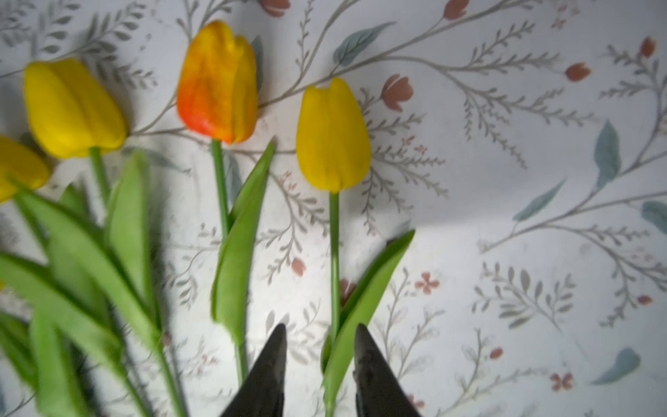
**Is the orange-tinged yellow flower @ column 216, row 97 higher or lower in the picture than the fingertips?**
In the picture, the orange-tinged yellow flower @ column 216, row 97 appears higher than the fingertips.

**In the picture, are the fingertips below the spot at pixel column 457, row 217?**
Yes.

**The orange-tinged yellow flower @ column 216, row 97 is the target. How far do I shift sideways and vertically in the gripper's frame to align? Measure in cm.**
The alignment correction needed for the orange-tinged yellow flower @ column 216, row 97 in the gripper's frame is 4.5 centimetres left and 8.1 centimetres up.

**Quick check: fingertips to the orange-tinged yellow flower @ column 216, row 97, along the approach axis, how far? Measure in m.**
0.042 metres or so.

